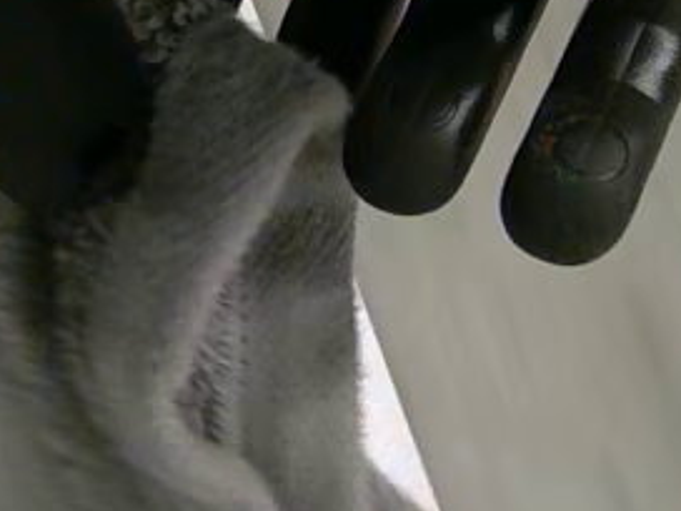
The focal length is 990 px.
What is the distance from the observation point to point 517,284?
615 millimetres

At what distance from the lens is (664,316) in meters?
0.58

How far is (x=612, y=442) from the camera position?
0.59 metres

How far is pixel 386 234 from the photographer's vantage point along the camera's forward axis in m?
0.65

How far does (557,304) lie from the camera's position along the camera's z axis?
0.61 metres
